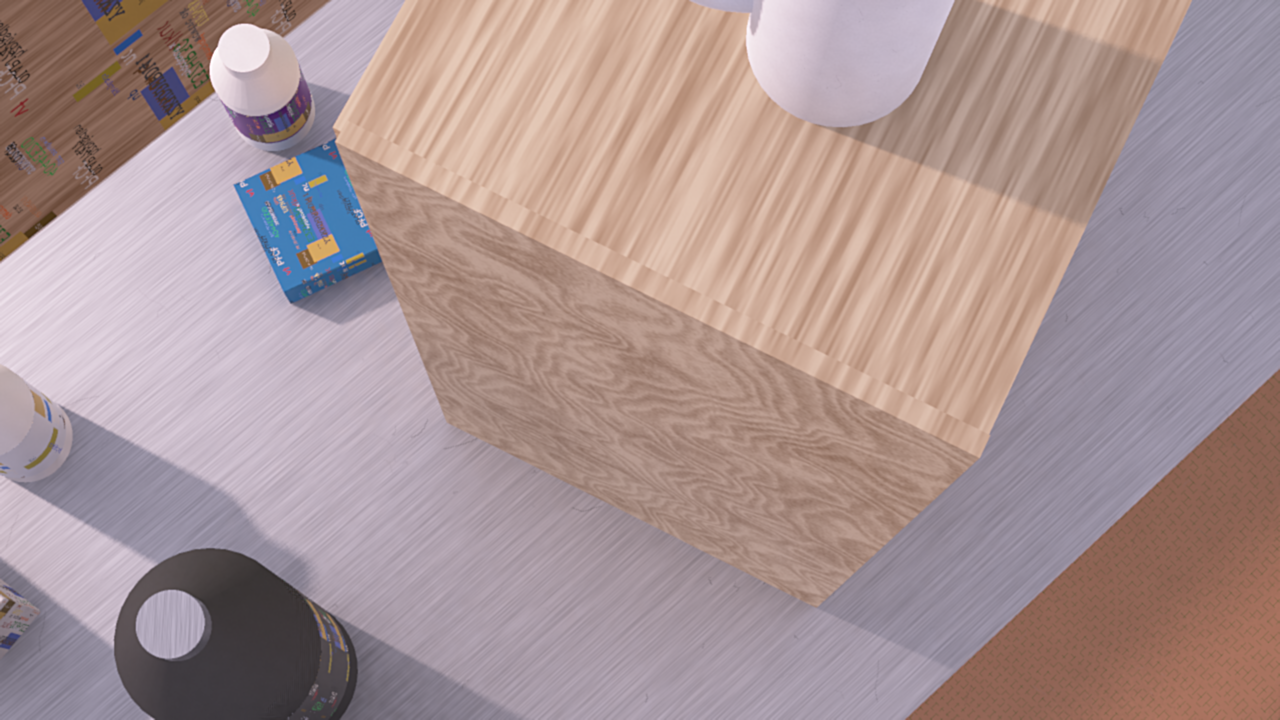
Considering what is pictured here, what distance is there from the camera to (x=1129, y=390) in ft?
3.910

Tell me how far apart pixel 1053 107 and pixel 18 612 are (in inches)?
27.73

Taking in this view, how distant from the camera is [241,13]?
6.378ft

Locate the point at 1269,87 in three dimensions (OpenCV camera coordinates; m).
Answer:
(0.409, -0.177, 1.240)

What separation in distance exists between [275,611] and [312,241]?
332mm

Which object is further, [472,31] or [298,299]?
[298,299]

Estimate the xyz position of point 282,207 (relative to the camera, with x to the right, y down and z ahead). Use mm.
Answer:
(-221, -94, 1179)

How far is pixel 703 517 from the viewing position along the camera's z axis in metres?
1.048

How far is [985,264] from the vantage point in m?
0.676

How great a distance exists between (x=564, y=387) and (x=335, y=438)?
1.046 ft

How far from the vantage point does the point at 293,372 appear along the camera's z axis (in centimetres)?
118.3

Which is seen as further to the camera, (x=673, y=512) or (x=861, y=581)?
(x=861, y=581)

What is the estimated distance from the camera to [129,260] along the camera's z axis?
3.929ft

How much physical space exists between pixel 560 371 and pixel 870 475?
0.170 metres

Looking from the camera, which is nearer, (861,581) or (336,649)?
(336,649)

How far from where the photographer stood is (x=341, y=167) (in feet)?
3.890

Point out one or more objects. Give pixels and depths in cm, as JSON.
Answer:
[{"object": "box", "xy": [309, 221], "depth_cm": 117.7}]

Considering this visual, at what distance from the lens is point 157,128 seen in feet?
6.603
